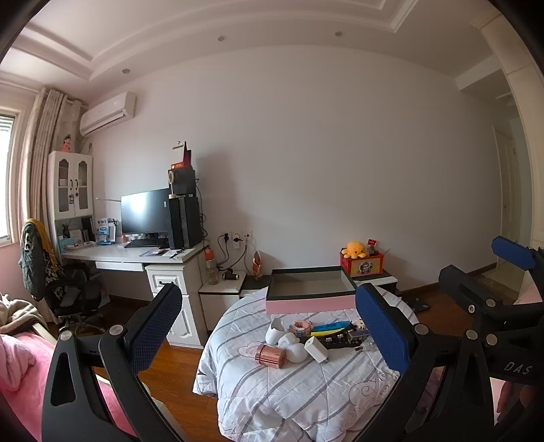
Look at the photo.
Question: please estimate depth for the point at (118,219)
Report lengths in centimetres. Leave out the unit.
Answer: 176.2

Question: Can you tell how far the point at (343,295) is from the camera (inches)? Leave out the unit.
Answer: 21.5

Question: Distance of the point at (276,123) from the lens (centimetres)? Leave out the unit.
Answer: 159.8

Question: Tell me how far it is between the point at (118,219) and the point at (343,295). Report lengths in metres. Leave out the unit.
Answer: 2.139

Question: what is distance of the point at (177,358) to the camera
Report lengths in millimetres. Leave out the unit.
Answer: 1153

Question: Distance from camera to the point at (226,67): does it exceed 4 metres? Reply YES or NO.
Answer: NO

